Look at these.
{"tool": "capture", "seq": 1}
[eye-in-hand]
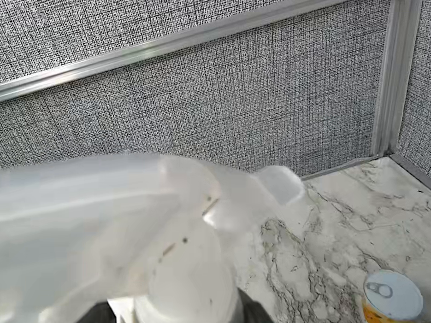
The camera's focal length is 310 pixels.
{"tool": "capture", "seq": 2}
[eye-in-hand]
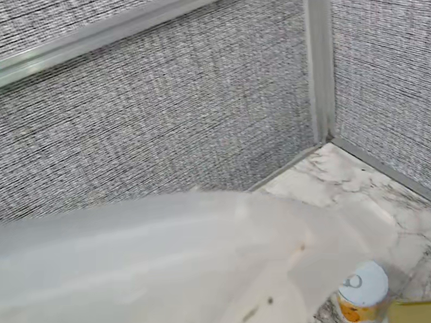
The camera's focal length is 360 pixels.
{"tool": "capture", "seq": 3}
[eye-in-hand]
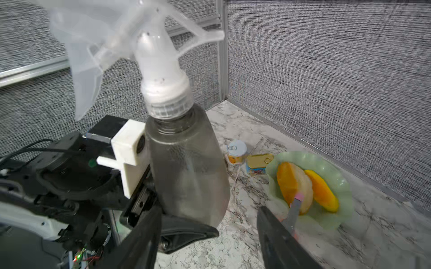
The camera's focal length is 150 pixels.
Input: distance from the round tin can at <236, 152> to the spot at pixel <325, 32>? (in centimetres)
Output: 43.5 cm
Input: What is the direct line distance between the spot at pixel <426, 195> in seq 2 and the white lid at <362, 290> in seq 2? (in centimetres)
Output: 28.7 cm
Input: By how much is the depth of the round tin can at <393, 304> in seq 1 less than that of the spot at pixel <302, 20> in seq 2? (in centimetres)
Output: 25.9 cm
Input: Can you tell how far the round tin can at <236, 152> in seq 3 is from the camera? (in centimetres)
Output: 55.5 cm
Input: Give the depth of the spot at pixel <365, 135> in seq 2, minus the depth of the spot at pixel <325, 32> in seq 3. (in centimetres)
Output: 34.3 cm
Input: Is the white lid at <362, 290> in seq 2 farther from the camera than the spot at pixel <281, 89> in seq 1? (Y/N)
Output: N
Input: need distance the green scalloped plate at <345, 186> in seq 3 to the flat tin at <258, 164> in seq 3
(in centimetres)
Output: 25.0 cm
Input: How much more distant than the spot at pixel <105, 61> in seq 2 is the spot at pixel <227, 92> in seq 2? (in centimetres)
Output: 12.6 cm
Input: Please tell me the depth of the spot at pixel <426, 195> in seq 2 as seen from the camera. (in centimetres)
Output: 66.2 cm
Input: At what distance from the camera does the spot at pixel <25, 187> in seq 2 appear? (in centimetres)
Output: 63.5 cm
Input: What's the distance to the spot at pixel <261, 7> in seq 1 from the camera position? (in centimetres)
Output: 63.1 cm
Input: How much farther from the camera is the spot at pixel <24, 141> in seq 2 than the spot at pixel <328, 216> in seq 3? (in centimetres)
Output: 19.8 cm
